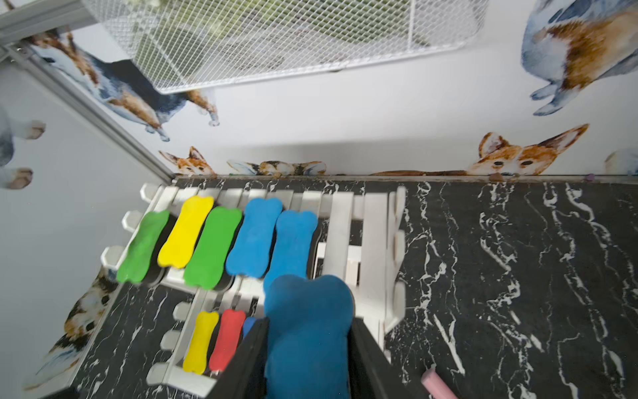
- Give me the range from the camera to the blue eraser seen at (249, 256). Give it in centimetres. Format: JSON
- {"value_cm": 18.9}
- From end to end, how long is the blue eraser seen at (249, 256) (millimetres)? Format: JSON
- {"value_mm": 67}
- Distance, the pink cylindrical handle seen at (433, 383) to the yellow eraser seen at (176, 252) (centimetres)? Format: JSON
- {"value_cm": 21.7}
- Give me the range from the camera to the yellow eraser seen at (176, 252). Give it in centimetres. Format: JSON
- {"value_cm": 20.9}
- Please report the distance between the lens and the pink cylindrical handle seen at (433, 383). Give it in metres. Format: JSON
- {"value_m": 0.061}
